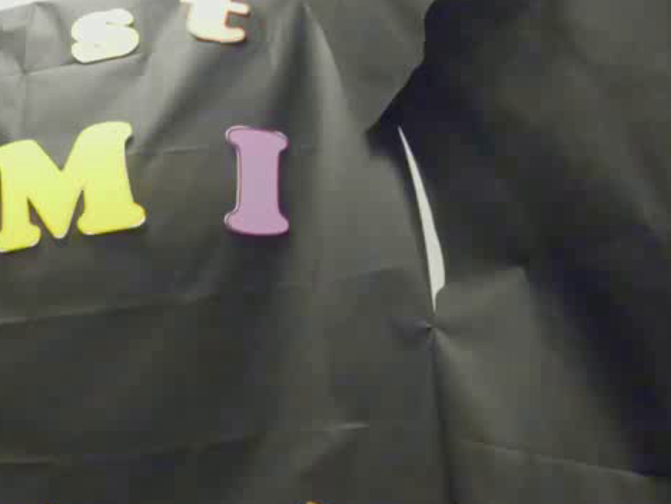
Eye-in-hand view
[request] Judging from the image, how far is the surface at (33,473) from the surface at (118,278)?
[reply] 0.637 m
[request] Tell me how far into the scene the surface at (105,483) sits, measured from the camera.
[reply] 0.901 m
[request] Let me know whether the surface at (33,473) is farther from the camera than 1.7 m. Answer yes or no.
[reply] no
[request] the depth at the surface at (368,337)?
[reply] 1.077 m
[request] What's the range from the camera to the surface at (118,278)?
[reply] 0.996 m
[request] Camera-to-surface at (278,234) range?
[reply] 1.113 m
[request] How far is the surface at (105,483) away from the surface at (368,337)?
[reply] 0.783 m
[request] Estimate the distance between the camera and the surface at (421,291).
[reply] 1.072 m
